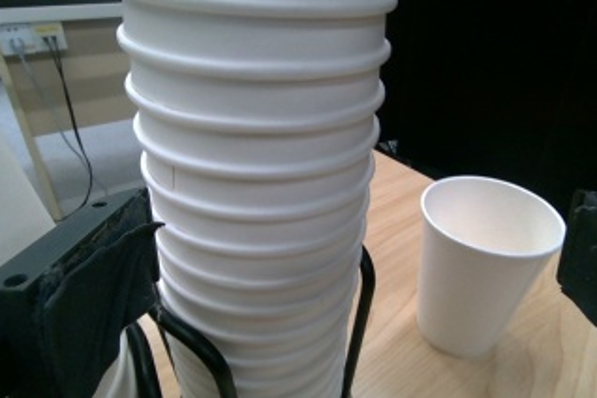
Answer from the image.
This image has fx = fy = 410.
Let me know the length of the single cup. [millimetres] Use a full sentence. The length of the single cup is about 124 mm.
Before I do anything, I need to know how wide the single cup is. [millimetres] Use a full sentence. The width across the single cup works out to 72 mm.
